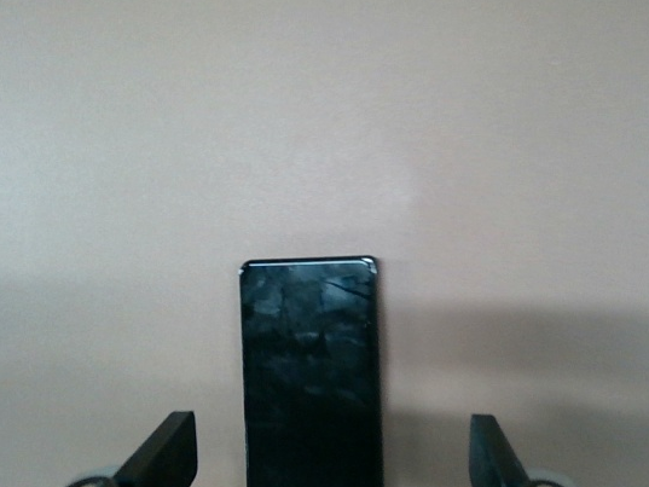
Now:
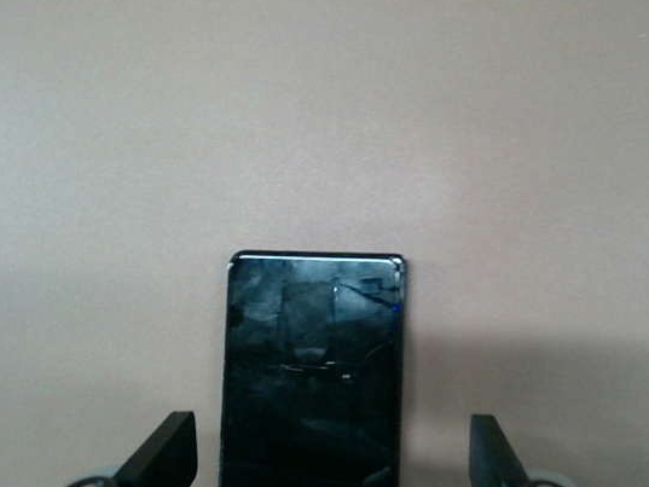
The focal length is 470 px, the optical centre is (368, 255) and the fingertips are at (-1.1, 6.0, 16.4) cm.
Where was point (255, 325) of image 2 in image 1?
[263, 318]
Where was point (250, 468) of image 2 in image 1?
[269, 426]
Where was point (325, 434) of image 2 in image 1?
[323, 397]
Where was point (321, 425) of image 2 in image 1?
[319, 390]
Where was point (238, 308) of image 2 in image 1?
[249, 305]
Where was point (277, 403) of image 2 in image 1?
[284, 375]
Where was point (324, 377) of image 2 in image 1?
[319, 354]
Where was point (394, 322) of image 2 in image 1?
[369, 309]
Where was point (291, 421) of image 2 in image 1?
[297, 388]
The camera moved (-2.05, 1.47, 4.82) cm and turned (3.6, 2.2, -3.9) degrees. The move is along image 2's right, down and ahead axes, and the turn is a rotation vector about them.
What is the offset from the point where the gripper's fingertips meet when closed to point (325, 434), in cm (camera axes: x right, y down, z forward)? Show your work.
Same point in image 1: (323, 397)
Lens distortion: small
Corrected for the turn = (323, 397) rotated by (-3.6, -2.2, 3.9) degrees = (293, 427)
Parallax in x = 293 - 325 = -32 px
Pixels from centre = 293 - 368 = -75 px
Depth = (focal length × move right - pixels from centre × move ahead) / parallax = (470 × (-2.05) - (-75) × 4.82) / (-32) = (-963.5 - (-361.5)) / (-32) = -602 / (-32) = 18.8 cm
Right of the camera = (x - centre x) × depth / focal length = (325 - 368) × 18.8 / 470 = -1.7 cm
Down from the camera = (y - centre y) × depth / focal length = (434 - 255) × 18.8 / 470 = 7.2 cm
Offset = (right, down, depth) - fingertips = (-1.7, 7.2, 18.8) - (-1.1, 6.0, 16.4) = (-0.6, 1.2, 2.4) cm
Would closing now pinch that exact spot? no
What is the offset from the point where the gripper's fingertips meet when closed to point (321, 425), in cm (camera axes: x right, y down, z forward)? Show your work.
Same point in image 1: (319, 390)
Lens distortion: small
Corrected for the turn = (319, 390) rotated by (-3.6, -2.2, 3.9) degrees = (289, 419)
Parallax in x = 289 - 321 = -32 px
Pixels from centre = 289 - 368 = -79 px
Depth = (focal length × move right - pixels from centre × move ahead) / parallax = (470 × (-2.05) - (-79) × 4.82) / (-32) = (-963.5 - (-380.78)) / (-32) = -582.72 / (-32) = 18.2 cm
Right of the camera = (x - centre x) × depth / focal length = (321 - 368) × 18.2 / 470 = -1.8 cm
Down from the camera = (y - centre y) × depth / focal length = (425 - 255) × 18.2 / 470 = 6.6 cm
Offset = (right, down, depth) - fingertips = (-1.8, 6.6, 18.2) - (-1.1, 6.0, 16.4) = (-0.7, 0.6, 1.8) cm
Would closing now pinch that exact spot? no
